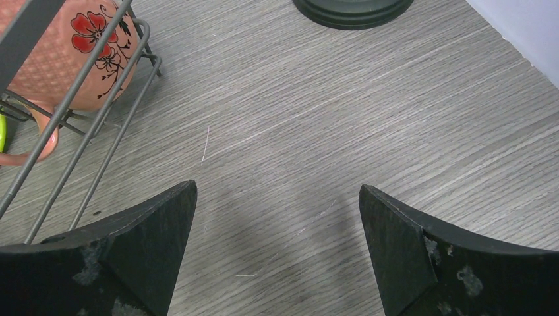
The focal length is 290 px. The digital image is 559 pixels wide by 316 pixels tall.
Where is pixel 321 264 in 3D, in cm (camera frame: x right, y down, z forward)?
(2.4, 6.3, 16.9)

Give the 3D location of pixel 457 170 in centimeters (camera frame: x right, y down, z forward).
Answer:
(11.2, 0.8, 18.0)

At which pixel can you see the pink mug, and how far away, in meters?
[79, 52], 0.152 meters

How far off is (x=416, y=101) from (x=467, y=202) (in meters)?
0.076

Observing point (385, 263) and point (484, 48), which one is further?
point (484, 48)

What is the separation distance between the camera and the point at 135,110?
0.204 m

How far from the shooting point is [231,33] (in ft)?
0.802

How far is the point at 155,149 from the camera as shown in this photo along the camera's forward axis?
0.692 feet

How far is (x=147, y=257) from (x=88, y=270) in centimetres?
3.1

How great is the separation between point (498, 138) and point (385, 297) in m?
0.140

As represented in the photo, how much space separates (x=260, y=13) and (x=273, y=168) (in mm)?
146

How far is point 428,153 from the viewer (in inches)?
7.32

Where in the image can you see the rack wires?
(86,131)

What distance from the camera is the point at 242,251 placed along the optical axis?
177mm

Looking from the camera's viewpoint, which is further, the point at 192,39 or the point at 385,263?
the point at 192,39

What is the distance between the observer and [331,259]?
0.555ft

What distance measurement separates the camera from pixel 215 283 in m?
0.172

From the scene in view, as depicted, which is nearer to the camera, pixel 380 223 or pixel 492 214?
pixel 380 223

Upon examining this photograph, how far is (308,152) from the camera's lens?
19.6cm
